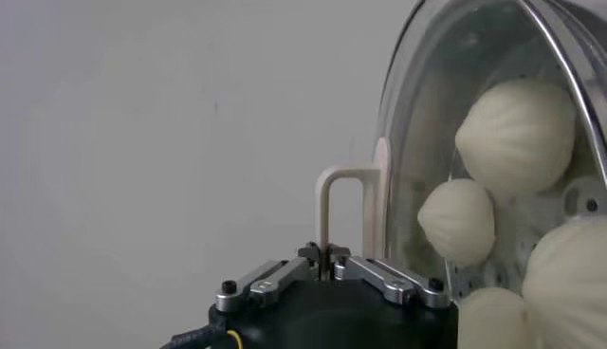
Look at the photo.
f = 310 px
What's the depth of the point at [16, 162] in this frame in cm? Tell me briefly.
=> The point at [16, 162] is at a depth of 50.9cm.
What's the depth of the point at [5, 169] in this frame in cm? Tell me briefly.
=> The point at [5, 169] is at a depth of 51.0cm.
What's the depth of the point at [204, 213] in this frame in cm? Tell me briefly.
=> The point at [204, 213] is at a depth of 50.8cm.
